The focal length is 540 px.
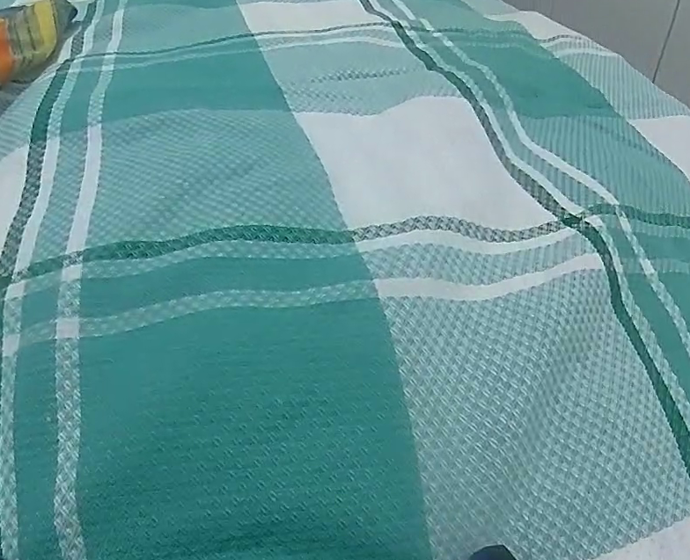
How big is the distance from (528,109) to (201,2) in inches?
9.60

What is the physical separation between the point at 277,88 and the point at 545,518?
8.35 inches

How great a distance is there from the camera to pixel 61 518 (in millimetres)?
88

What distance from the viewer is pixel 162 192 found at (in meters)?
0.174

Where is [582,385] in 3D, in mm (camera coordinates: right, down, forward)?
(67, 26, 143)

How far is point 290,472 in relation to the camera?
107 millimetres

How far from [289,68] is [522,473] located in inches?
8.90

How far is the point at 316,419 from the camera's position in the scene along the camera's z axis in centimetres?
11.7

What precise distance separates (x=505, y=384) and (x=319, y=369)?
0.161 feet

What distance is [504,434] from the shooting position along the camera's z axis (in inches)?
4.94

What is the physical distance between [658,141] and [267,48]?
0.231m

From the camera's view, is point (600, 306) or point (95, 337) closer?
point (95, 337)

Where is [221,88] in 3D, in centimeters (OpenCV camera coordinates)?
(-5.3, -9.1, 24.3)

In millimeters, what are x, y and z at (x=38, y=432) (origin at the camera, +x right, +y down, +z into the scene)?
(-65, 31, 100)

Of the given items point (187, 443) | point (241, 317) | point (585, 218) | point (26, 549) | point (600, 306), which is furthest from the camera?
point (585, 218)

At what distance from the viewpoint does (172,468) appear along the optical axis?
10.2 cm

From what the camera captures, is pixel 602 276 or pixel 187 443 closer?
pixel 187 443

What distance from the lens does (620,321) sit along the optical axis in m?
0.166

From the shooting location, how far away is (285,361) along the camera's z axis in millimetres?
128

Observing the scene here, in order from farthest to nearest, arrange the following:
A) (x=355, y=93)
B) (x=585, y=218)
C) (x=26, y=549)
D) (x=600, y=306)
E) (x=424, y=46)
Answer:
1. (x=424, y=46)
2. (x=355, y=93)
3. (x=585, y=218)
4. (x=600, y=306)
5. (x=26, y=549)

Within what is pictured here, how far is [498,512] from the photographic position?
11.0cm

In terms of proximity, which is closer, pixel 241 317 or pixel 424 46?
pixel 241 317
